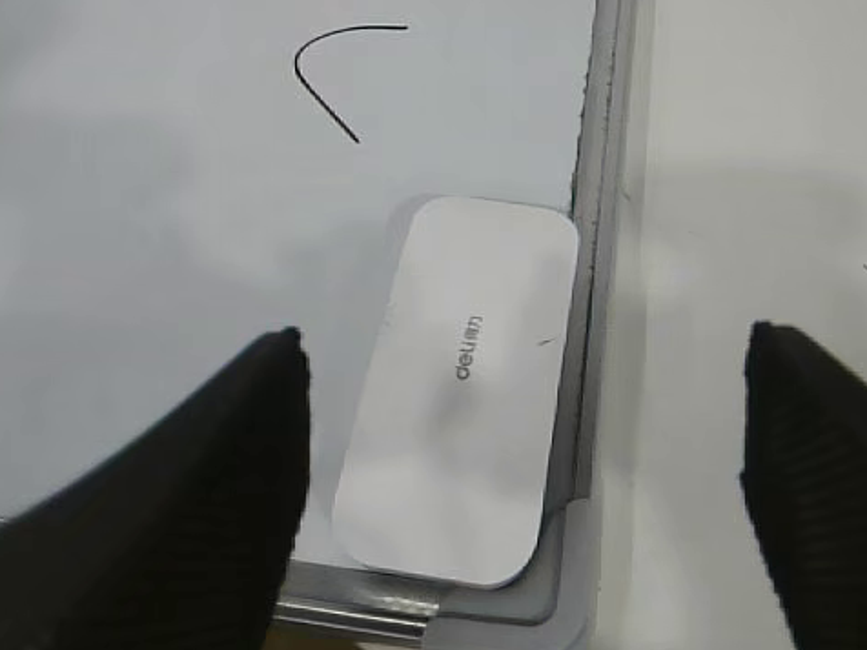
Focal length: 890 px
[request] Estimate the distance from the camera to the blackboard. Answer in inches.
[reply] approx. 14.7 inches
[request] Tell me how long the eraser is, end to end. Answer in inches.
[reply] approx. 5.1 inches
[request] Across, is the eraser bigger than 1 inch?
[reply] yes
